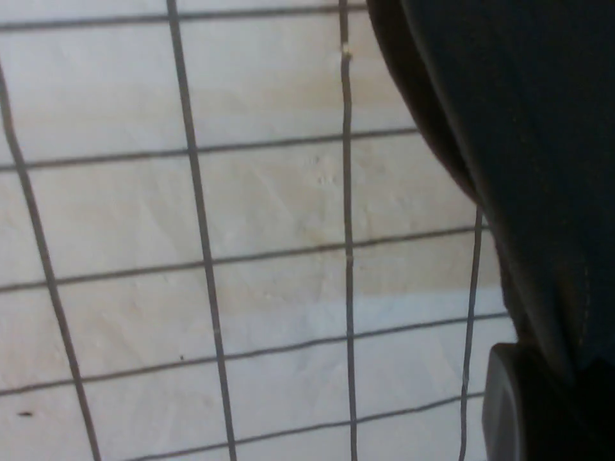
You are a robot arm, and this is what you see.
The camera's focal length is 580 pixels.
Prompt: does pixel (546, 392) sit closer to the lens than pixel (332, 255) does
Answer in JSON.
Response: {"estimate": true}

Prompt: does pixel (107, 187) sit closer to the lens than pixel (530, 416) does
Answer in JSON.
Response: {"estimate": false}

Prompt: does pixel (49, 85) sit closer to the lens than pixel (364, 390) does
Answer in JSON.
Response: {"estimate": true}

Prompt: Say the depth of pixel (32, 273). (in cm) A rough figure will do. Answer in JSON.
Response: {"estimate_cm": 18}

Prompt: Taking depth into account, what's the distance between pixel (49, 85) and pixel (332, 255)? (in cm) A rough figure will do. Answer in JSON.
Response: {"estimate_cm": 10}

